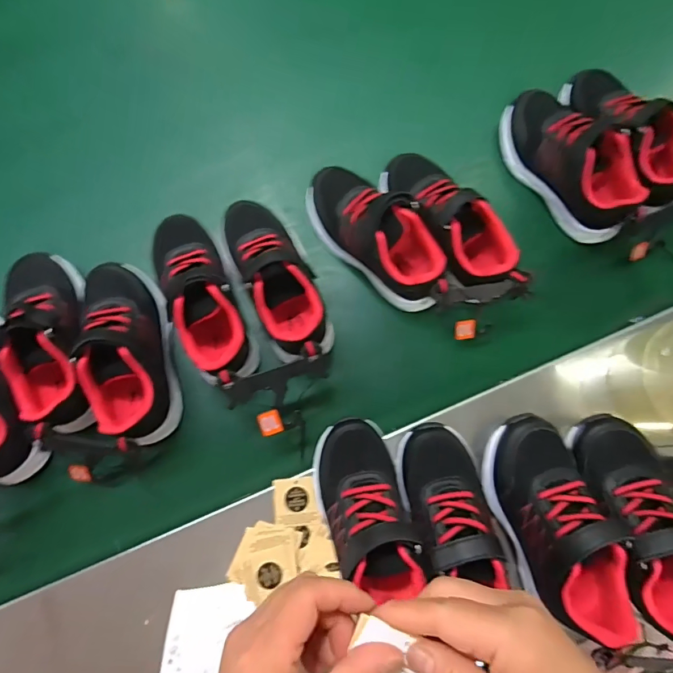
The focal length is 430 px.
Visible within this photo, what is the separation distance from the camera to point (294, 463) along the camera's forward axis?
45.3 centimetres

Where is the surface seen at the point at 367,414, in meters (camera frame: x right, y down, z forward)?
(0.034, 0.083, 0.460)

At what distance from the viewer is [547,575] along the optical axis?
35.6 centimetres

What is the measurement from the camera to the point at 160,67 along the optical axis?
606 mm

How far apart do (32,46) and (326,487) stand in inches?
26.30

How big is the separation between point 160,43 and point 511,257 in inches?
22.09

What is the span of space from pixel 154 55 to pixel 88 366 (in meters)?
0.468

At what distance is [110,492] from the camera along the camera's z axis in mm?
449

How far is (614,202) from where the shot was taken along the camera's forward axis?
1.465 feet

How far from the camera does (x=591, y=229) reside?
485mm

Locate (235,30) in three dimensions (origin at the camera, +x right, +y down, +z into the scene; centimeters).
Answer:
(-14.4, -43.6, 61.3)

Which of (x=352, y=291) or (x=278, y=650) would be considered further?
(x=352, y=291)

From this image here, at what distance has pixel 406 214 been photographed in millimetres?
428

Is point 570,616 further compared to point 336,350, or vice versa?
point 336,350

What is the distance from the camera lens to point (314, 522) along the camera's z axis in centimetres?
41.6

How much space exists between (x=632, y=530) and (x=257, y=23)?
75.1 centimetres

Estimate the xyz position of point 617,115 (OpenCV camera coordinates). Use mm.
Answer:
(309, -243, 473)

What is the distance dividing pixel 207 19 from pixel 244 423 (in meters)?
0.564

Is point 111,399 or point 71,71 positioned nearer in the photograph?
point 111,399

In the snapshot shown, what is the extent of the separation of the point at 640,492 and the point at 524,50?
61.8cm

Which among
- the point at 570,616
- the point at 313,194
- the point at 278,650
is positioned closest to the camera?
the point at 278,650

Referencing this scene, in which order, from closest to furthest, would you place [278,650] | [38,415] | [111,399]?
1. [278,650]
2. [38,415]
3. [111,399]

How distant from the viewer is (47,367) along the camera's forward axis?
42.9 cm
